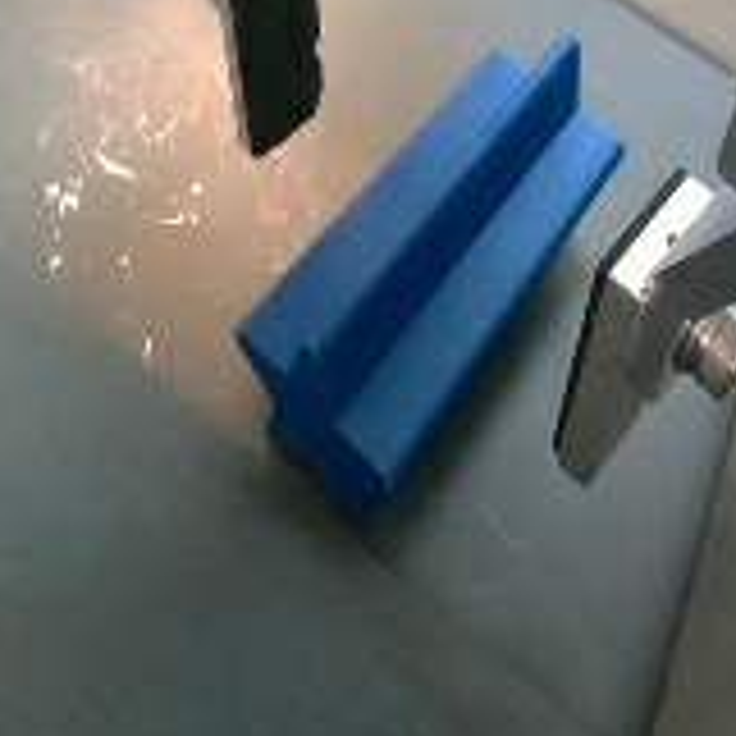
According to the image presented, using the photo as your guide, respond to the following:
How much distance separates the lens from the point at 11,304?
15.8cm

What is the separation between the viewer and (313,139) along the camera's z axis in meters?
0.219

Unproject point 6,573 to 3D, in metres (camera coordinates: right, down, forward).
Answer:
(-0.048, 0.021, 0.095)

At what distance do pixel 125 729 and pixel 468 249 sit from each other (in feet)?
0.360

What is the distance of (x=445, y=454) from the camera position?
0.573 ft

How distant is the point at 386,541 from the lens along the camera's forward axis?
0.164 metres

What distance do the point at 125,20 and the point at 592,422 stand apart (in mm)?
188

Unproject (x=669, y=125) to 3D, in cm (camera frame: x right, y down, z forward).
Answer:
(9.9, -5.9, 23.2)

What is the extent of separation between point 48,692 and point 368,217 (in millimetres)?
107

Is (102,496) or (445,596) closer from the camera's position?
(102,496)

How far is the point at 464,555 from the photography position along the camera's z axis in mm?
163

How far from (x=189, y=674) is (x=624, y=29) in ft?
0.748

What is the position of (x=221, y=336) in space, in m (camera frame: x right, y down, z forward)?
(-0.038, -0.006, 0.185)

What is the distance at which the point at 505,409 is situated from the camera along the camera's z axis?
0.594 ft

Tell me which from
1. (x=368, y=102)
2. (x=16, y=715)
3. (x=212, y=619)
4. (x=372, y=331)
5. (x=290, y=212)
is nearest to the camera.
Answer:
(x=16, y=715)

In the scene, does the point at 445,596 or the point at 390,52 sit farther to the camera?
the point at 390,52

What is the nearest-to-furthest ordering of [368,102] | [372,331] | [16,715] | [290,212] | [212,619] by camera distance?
[16,715] → [212,619] → [372,331] → [290,212] → [368,102]

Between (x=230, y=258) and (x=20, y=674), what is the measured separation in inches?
4.87

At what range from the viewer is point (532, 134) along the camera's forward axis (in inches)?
6.85

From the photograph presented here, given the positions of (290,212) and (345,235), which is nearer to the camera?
(345,235)

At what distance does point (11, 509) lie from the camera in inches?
4.14

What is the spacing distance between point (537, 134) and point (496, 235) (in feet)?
0.080

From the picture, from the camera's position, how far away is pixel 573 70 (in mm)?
182
